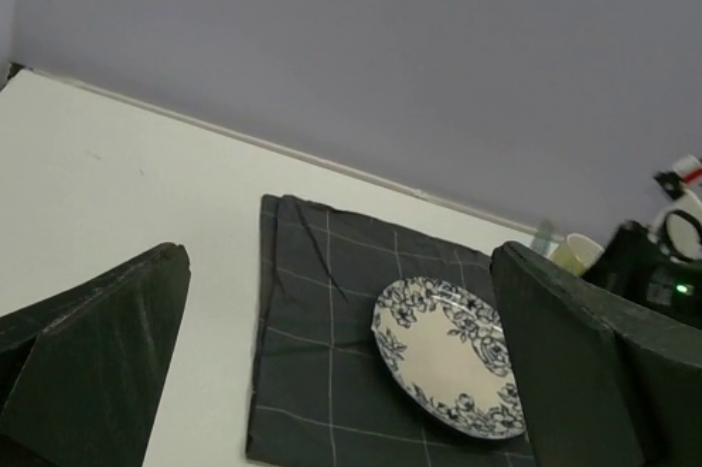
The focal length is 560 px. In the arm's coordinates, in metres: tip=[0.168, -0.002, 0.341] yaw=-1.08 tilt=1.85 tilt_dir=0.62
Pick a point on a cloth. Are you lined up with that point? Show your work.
Cloth: pixel (316, 353)
Going straight down, the gripper lands: below the picture
Offset right in the picture ≈ 0.106 m
Offset up in the picture ≈ 0.255 m
Picture right, in the arm's axes = (cos(yaw), sin(yaw)) = (cos(-1.08), sin(-1.08)) = (0.471, -0.882)
Picture up, in the arm's axes = (-sin(yaw), cos(yaw)) = (0.882, 0.471)
Move = offset right × picture right + offset up × picture up = 0.106 × (0.471, -0.882) + 0.255 × (0.882, 0.471) = (0.275, 0.027) m
Target = tip + move = (0.168, -0.002) + (0.275, 0.027) = (0.443, 0.025) m
Length of the move = √(0.275² + 0.027²) = 0.276 m
Lined up (within 0.02 m)? 0.276 ≥ 0.02, so no
